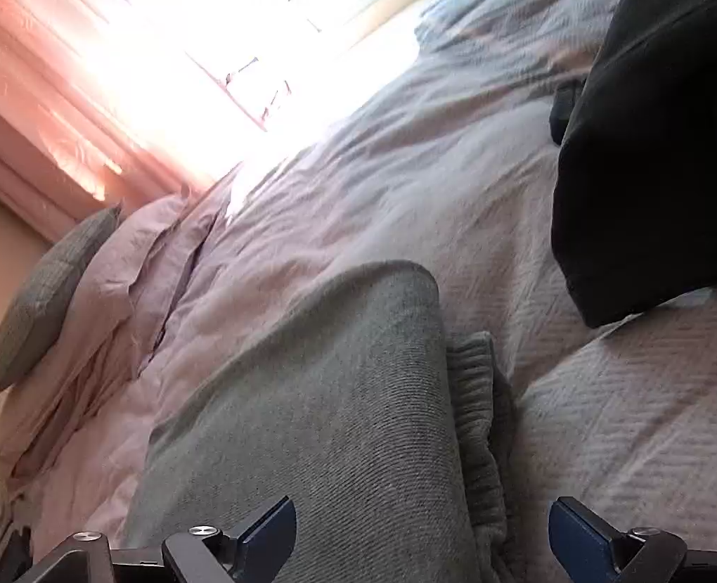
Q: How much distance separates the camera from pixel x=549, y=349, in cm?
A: 23.0 cm.
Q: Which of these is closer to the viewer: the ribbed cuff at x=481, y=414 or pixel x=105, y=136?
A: The ribbed cuff at x=481, y=414.
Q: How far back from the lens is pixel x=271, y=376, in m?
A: 0.247 m.
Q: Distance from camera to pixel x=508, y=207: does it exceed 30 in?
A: No.
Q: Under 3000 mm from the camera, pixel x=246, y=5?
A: Yes.
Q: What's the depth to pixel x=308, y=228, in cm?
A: 63.6 cm.
